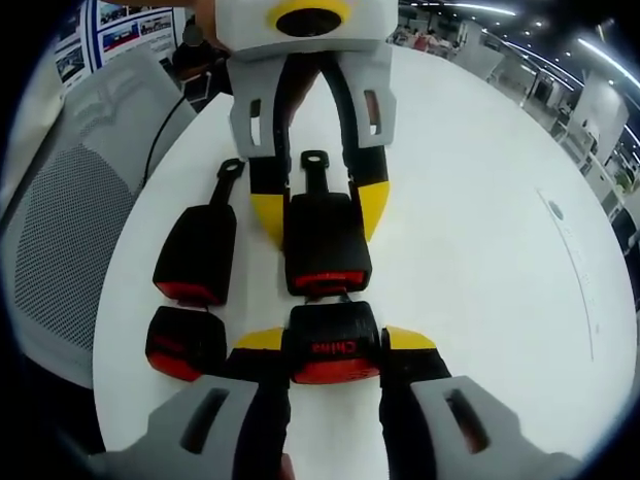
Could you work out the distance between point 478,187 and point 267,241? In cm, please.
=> 23.4 centimeters
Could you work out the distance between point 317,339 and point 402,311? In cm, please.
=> 6.4 centimeters
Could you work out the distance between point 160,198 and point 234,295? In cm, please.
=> 15.1 centimeters
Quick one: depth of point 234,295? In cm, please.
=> 13.9 centimeters
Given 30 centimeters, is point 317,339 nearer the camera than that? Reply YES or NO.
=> YES
